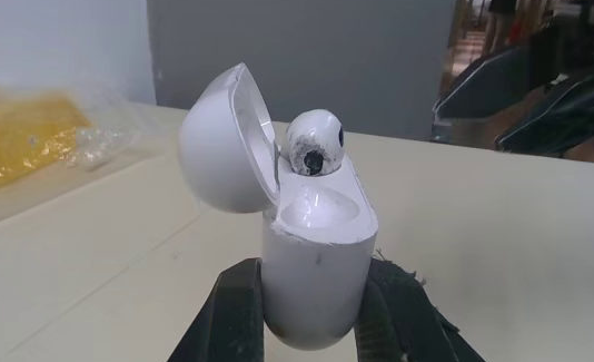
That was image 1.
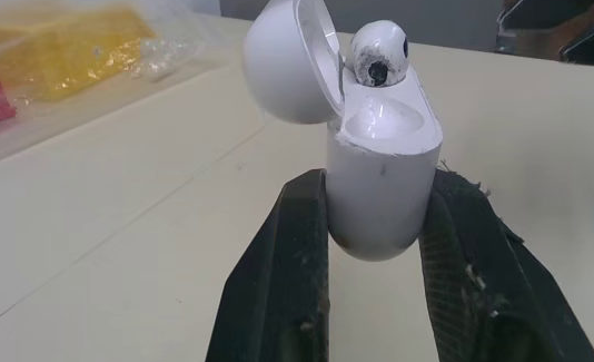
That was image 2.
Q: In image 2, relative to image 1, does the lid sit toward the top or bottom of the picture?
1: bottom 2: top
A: 2
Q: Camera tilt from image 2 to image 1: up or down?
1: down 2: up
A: 2
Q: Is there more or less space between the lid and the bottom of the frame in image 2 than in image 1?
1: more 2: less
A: 1
